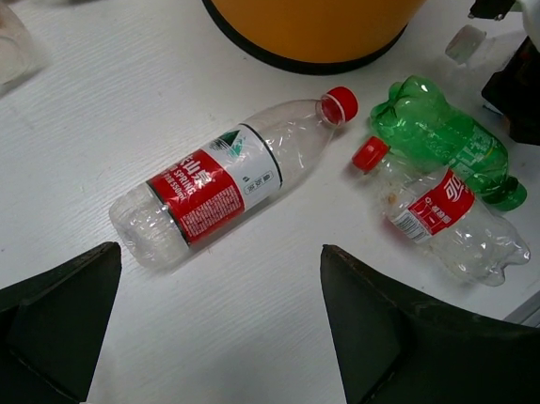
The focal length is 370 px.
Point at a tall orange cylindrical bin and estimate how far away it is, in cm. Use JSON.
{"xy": [315, 28], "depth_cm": 30.3}
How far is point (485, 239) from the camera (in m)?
0.300
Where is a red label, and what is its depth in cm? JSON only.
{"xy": [202, 195], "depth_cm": 26.8}
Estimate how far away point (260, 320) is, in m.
0.319
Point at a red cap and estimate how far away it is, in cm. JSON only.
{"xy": [375, 148], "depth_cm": 31.1}
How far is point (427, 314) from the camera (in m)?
0.077
